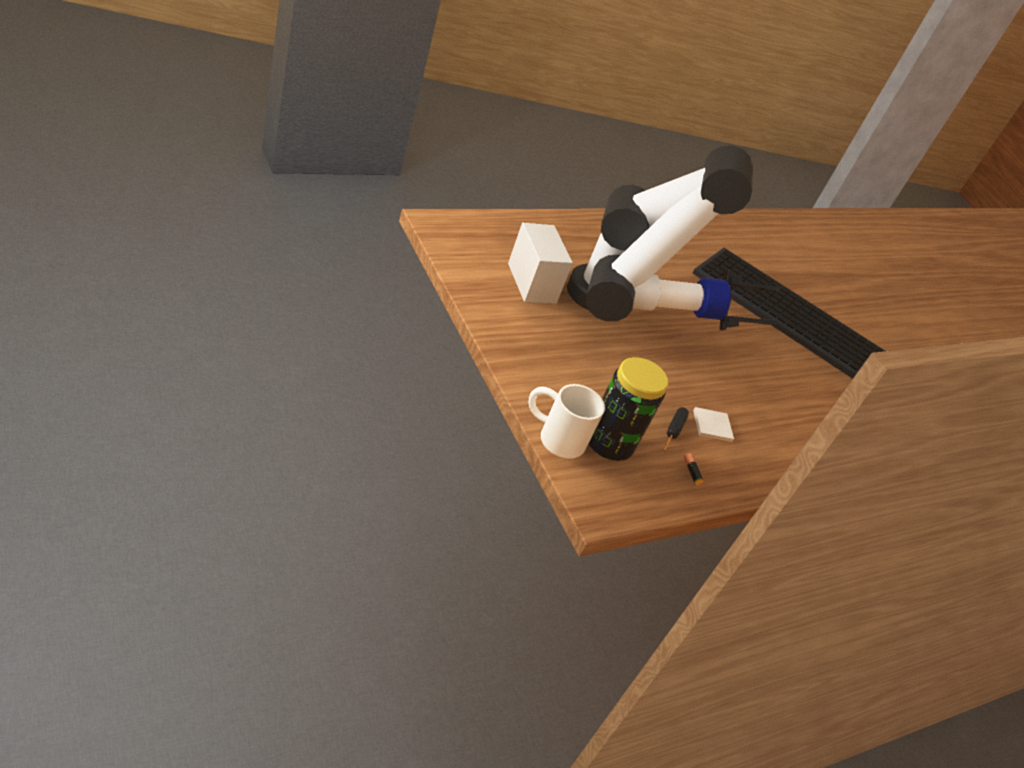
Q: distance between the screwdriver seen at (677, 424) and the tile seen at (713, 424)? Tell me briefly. Around 0.08 metres.
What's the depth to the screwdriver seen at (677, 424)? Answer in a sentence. Its depth is about 1.41 metres.
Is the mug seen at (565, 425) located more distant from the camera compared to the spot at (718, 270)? no
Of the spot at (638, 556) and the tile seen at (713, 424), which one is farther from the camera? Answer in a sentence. The spot at (638, 556) is the more distant one.
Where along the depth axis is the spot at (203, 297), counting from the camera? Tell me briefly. Approximately 2.46 metres.
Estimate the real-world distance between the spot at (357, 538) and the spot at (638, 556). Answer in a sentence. It's about 0.68 metres.
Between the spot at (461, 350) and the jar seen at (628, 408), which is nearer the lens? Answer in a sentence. The jar seen at (628, 408) is closer.
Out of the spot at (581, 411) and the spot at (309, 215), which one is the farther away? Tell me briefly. The spot at (309, 215), by depth.
